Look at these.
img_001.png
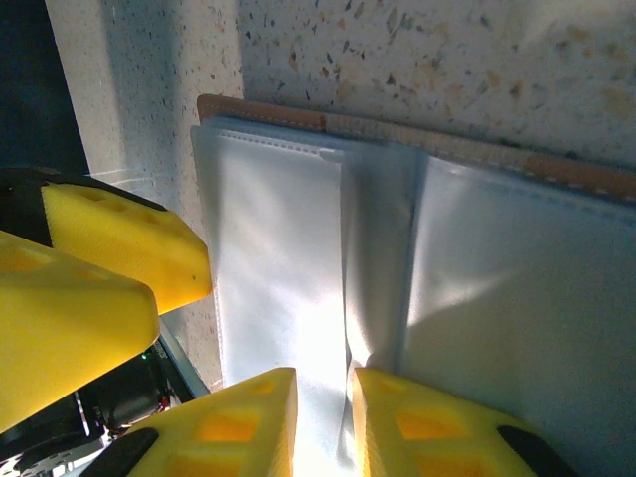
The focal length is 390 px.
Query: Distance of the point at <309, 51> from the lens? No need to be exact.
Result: 9 centimeters
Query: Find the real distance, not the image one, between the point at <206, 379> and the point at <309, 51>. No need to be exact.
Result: 24 centimeters
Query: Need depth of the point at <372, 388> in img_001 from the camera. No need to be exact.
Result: 8 centimeters
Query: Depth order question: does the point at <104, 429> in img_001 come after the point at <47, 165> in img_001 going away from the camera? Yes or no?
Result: no
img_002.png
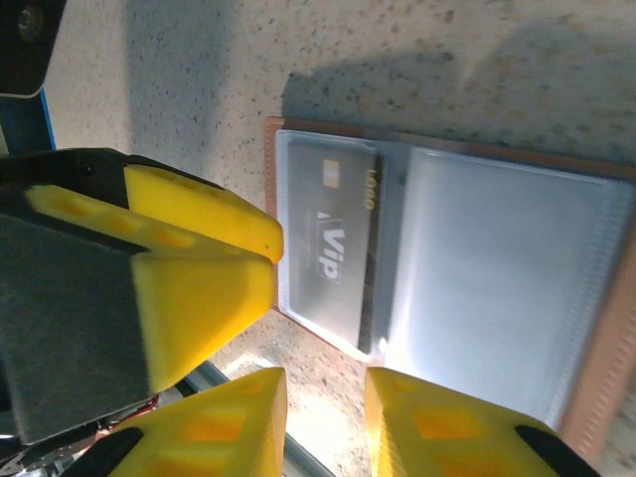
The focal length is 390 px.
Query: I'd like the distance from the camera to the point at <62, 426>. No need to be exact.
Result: 9 centimeters
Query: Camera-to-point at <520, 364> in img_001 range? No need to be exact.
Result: 6 centimeters
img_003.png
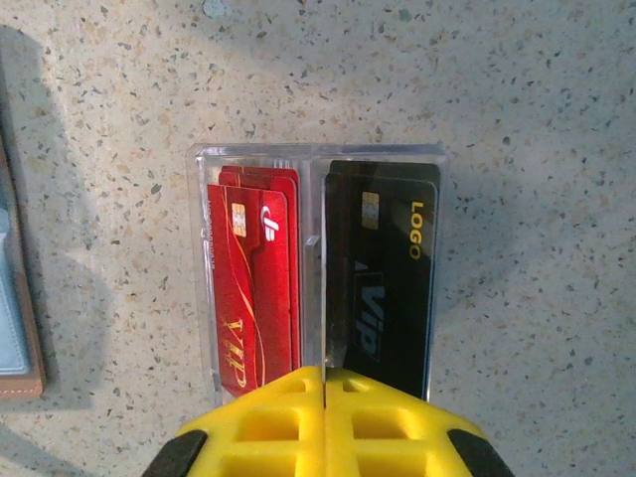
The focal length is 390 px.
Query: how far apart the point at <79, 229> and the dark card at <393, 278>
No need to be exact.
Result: 13 centimeters
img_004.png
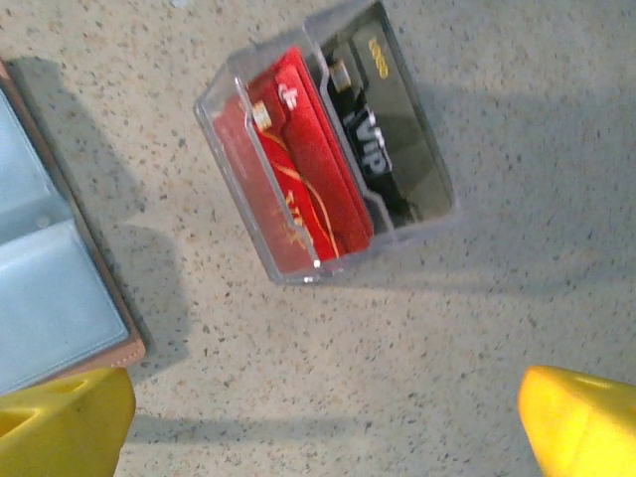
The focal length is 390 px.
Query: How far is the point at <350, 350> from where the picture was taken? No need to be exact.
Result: 22 centimeters
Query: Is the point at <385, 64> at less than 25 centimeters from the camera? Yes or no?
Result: yes
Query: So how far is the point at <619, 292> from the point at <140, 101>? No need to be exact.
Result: 33 centimeters
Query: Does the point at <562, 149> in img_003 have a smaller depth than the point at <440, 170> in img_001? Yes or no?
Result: no
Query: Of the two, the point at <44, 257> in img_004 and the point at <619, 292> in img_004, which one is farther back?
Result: the point at <619, 292> in img_004
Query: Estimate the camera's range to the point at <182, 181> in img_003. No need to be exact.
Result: 16 centimeters
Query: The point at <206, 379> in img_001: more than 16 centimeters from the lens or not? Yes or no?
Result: yes
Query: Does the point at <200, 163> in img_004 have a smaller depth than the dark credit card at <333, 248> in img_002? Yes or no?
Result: no
